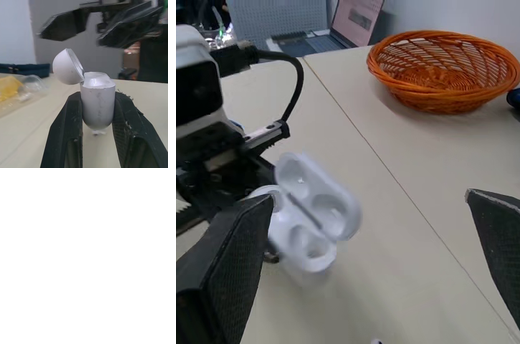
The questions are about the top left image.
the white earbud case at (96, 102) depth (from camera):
0.075 metres
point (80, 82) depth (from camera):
0.080 metres
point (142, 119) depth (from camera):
0.065 metres
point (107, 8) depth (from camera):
0.140 metres
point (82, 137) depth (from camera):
0.061 metres
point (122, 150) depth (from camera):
0.067 metres
